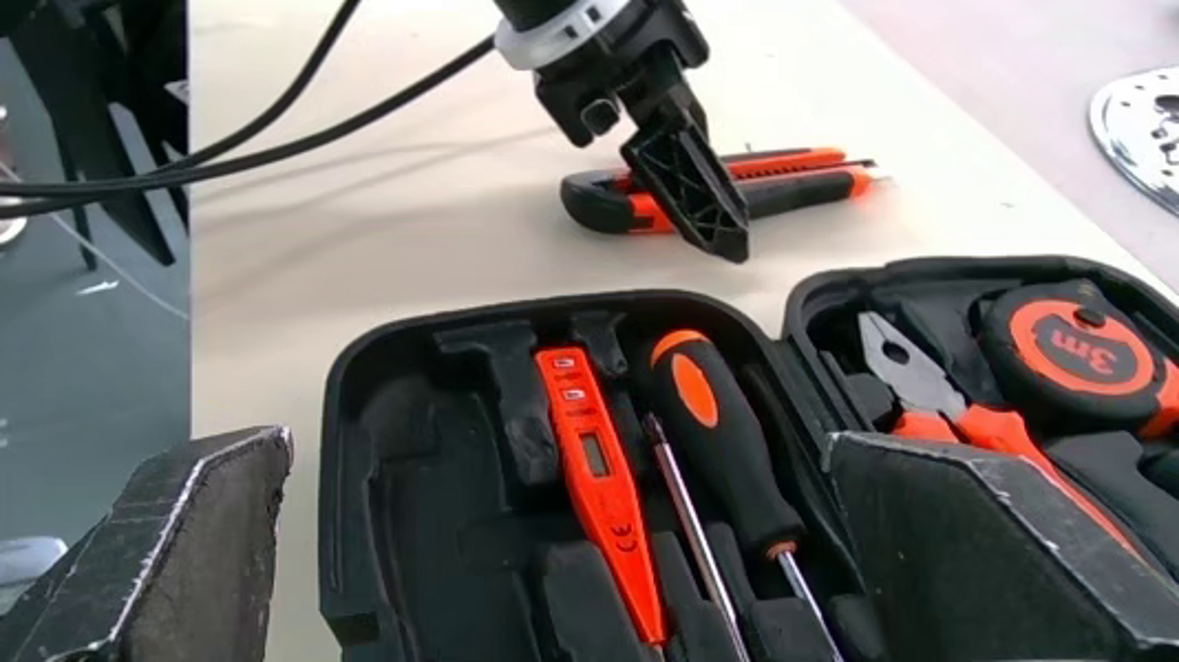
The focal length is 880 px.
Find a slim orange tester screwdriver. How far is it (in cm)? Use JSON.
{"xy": [592, 457], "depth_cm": 25.0}
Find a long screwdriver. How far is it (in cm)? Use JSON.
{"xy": [705, 411], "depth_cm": 25.9}
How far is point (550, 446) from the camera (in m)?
0.253
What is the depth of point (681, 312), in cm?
28.7
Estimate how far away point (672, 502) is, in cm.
24.4
